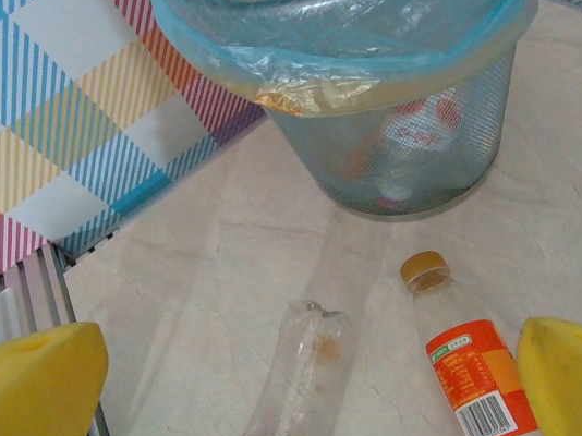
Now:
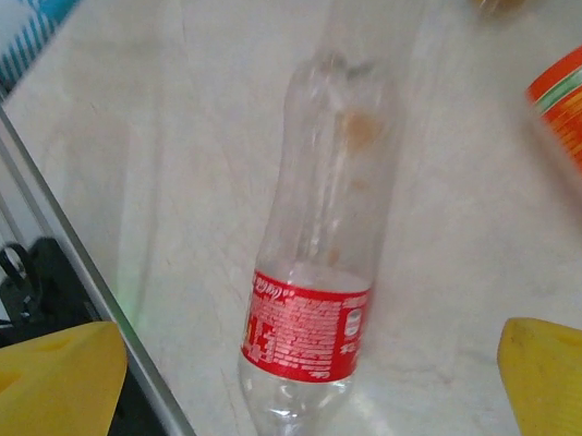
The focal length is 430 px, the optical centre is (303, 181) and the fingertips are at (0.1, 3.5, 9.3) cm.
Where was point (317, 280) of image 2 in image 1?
out of view
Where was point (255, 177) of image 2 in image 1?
[249, 370]
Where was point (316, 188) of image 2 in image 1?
[292, 387]
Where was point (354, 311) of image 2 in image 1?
out of view
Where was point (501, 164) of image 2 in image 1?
[414, 390]
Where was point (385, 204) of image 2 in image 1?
[337, 407]
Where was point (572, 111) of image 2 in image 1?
[446, 366]
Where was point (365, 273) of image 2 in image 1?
out of view
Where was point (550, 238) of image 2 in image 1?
out of view
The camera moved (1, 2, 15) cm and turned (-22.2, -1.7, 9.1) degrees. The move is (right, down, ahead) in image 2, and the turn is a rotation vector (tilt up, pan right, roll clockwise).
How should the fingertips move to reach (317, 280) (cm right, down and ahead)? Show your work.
Match in image 1: out of view, so can't triangulate
Depth ≈ 20.9 cm
Right of the camera = (x − centre x) × depth ÷ focal length = (317 − 303) × 20.9 ÷ 430 = 0.7 cm
Down from the camera = (y − centre y) × depth ÷ focal length = (280 − 181) × 20.9 ÷ 430 = 4.8 cm
From the fingertips = (right, down, depth) − fingertips = (0.7, 4.8, 20.9) − (0.1, 3.5, 9.3) = (0.6, 1.3, 11.6) cm
Between the fingers? no
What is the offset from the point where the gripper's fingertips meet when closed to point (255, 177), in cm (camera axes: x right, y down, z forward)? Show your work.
Match in image 1: (249, 370)
Lens distortion: small
With the camera's turn undone = (249, 370) rotated by (22.2, 1.7, -9.1) degrees = (281, 197)
Disparity in x = 281 − 255 = 26 px
Pixels from centre = 281 − 303 = -22 px
Depth = (focal length × move right − pixels from centre × move ahead) ÷ disparity = (430 × 1 − (-22) × 15) ÷ 26 = (430 − (-330)) ÷ 26 = 760 ÷ 26 = 29.2 cm
Right of the camera = (x − centre x) × depth ÷ focal length = (255 − 303) × 29.2 ÷ 430 = -3.3 cm
Down from the camera = (y − centre y) × depth ÷ focal length = (177 − 181) × 29.2 ÷ 430 = -0.3 cm
From the fingertips = (right, down, depth) − fingertips = (-3.3, -0.3, 29.2) − (0.1, 3.5, 9.3) = (-3.4, -3.8, 19.9) cm
Between the fingers? no
